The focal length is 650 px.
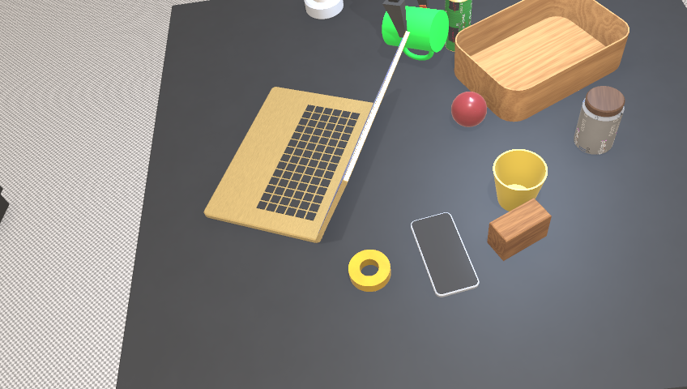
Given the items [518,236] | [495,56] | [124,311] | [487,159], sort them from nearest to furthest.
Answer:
[518,236], [487,159], [495,56], [124,311]

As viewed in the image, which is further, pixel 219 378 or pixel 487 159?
pixel 487 159

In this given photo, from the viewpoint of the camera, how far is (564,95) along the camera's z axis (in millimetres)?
1246

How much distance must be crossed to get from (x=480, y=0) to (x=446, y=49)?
0.18 meters

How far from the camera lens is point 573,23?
4.502 feet

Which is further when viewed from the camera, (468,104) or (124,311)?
(124,311)

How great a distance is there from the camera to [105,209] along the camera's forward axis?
2.24 m

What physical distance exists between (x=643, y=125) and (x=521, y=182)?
0.886 feet

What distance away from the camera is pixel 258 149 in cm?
125.1

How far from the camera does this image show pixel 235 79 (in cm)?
139.5

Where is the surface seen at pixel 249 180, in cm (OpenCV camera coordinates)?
(-17.6, -2.6, 120.7)

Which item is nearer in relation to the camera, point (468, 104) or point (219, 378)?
point (219, 378)

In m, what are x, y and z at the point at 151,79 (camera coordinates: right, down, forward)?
(-0.778, -0.463, 2.616)

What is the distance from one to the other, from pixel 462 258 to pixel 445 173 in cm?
18.5

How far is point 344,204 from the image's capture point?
3.817ft

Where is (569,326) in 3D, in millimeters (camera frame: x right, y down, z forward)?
(343, 199, 979)

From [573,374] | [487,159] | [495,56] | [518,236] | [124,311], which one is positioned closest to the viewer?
[573,374]

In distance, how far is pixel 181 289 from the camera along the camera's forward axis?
43.19 inches

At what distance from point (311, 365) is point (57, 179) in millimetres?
1709

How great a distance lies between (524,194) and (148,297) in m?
0.65

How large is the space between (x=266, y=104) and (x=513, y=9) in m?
0.54

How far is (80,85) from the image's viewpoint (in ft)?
8.68

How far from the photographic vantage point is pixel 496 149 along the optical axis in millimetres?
1199
